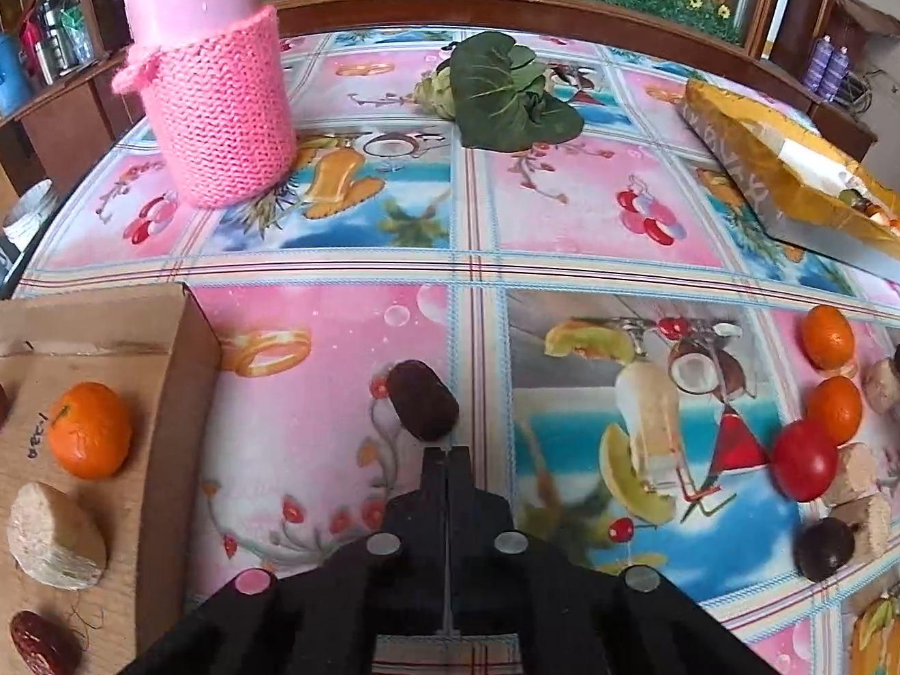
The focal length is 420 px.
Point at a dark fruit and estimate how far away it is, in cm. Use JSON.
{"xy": [423, 401], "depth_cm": 13.3}
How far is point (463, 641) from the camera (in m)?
0.100
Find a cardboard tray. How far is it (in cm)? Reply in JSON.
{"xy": [146, 343], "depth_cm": 13.7}
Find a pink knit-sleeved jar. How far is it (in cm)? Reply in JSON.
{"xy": [203, 63], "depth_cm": 12.9}
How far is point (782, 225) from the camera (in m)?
0.194
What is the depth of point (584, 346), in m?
0.156
